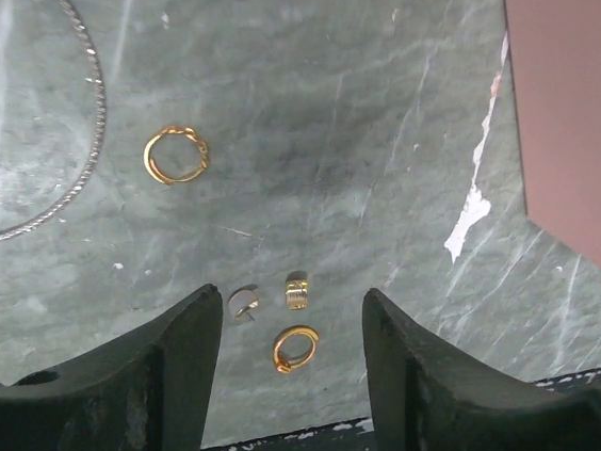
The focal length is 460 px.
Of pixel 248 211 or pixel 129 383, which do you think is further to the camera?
pixel 248 211

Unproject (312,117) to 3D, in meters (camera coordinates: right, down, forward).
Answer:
(0.004, -0.039, 0.169)

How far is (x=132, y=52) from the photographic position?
0.143 meters

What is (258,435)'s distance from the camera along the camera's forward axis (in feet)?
0.798

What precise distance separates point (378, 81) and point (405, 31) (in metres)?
0.019

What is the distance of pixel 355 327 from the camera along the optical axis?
22.5cm

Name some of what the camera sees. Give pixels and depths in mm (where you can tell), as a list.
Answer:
- gold clip (295, 290): 201 mm
- silvery chain (19, 161)
- small gold ring (295, 348)
- twisted gold ring (176, 156)
- stud (245, 302): 197 mm

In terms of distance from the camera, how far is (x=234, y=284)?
0.635 ft

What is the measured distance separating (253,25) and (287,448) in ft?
0.708

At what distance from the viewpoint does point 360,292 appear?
0.703 feet

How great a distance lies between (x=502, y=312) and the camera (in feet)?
0.818

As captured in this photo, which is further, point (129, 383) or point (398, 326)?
point (398, 326)

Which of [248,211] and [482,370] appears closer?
[482,370]

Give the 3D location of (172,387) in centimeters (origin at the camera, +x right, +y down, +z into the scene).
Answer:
(-2.7, 3.4, 9.5)

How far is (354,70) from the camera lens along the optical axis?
6.48 inches

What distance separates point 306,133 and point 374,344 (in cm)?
8.5

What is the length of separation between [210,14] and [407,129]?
8.4cm

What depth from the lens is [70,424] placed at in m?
0.055
